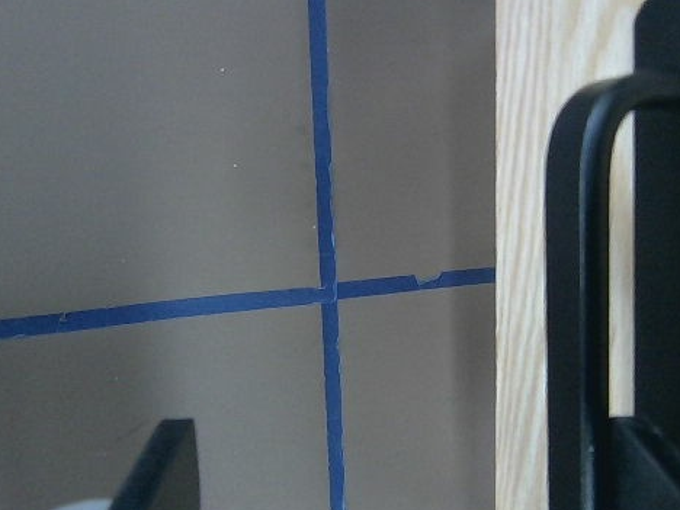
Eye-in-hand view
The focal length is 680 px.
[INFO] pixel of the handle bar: x=577, y=362
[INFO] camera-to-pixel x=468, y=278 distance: 41.0 centimeters
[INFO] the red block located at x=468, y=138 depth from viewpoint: Not visible
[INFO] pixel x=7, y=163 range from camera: 32.4 centimeters
